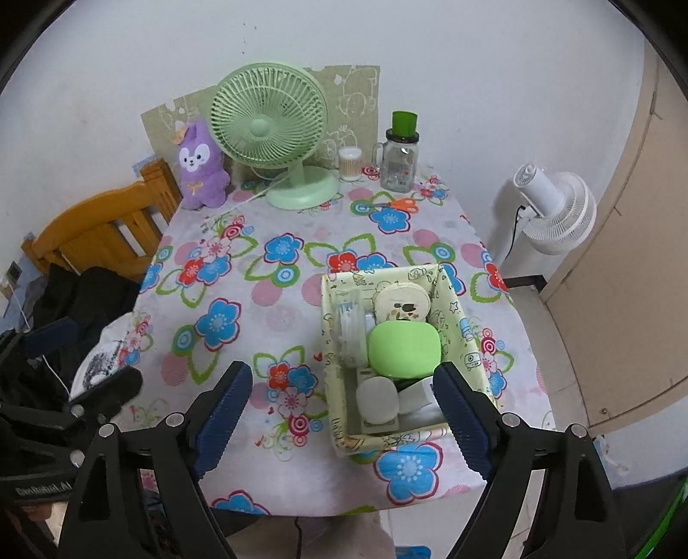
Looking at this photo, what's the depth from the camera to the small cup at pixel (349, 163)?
573 mm or so.
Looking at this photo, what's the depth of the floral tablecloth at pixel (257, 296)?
421 mm or so.
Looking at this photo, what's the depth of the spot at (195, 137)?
476 mm or so.
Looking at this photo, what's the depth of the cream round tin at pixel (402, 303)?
335 mm or so.
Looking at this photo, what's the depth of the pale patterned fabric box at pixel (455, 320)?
278 mm or so.
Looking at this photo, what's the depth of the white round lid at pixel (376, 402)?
273 mm or so.
